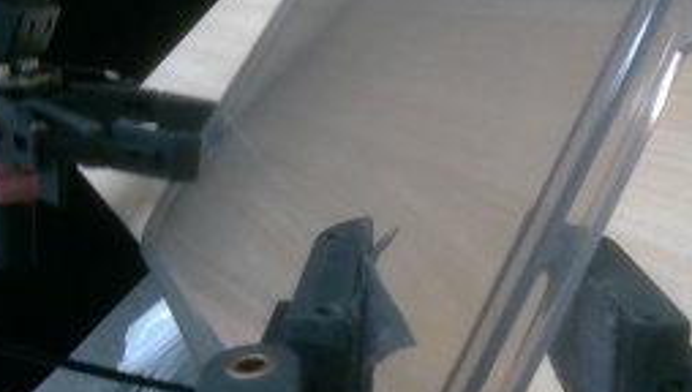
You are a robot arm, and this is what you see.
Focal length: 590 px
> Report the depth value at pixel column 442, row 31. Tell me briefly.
Pixel column 442, row 31 sits about 11.2 in away.
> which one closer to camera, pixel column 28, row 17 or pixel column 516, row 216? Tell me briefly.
I'd say pixel column 516, row 216.
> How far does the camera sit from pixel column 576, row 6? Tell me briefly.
It's 9.3 in away.
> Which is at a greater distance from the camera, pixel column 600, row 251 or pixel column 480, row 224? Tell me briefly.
It's pixel column 480, row 224.
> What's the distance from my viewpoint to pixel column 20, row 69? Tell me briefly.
12.3 in, roughly.
